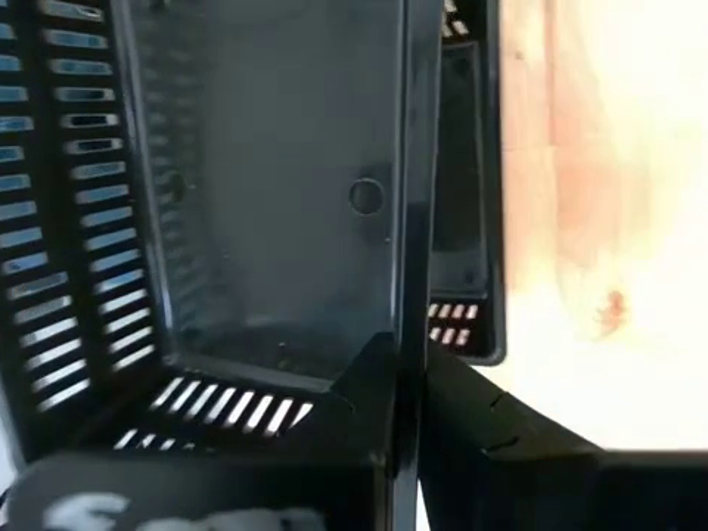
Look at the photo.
nearer of point 537,230 and point 379,294 - point 379,294
camera depth of point 633,412 - 22.9 centimeters
point 612,398 z-depth - 23.2 centimeters
point 170,244 distance from lens - 16.6 centimeters
